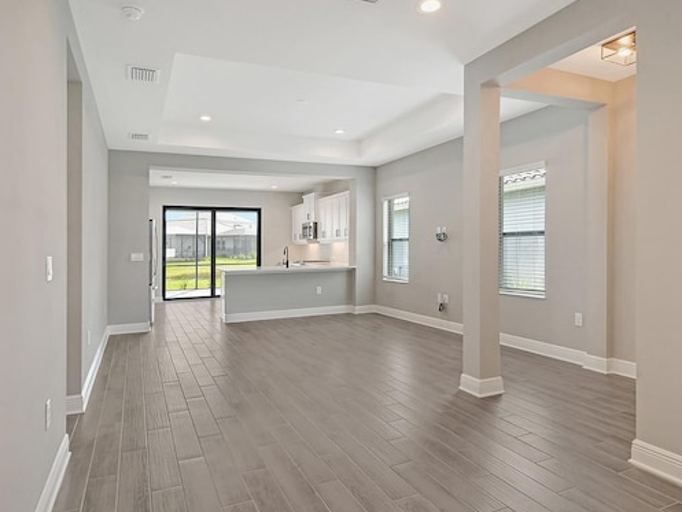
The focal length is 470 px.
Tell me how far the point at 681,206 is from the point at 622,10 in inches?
46.9

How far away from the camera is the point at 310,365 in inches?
190

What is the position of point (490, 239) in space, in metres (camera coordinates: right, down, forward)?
(1.22, -0.13, 3.81)

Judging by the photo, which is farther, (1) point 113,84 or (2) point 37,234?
(1) point 113,84

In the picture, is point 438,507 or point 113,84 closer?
point 438,507

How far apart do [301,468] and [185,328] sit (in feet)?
16.8

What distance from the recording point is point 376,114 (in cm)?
636

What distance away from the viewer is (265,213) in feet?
40.5

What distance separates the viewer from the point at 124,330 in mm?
6820

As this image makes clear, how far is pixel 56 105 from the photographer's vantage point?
2531 mm

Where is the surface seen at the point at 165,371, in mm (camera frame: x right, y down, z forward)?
(-1725, 1135, 4654)

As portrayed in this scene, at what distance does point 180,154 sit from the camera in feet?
24.1

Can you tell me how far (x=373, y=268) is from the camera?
8.73 metres

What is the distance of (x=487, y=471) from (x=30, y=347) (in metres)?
2.27

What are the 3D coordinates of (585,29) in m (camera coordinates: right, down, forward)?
(1.51, -1.40, 2.89)

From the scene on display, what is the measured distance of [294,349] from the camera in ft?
18.4

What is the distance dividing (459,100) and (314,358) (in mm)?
3437

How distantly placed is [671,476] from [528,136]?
4.05 m

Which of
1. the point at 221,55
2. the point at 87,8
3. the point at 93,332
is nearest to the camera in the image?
the point at 87,8

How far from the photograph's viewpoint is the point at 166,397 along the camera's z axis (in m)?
3.83

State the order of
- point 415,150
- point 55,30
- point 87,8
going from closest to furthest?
point 55,30 → point 87,8 → point 415,150

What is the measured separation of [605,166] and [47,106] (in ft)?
15.2
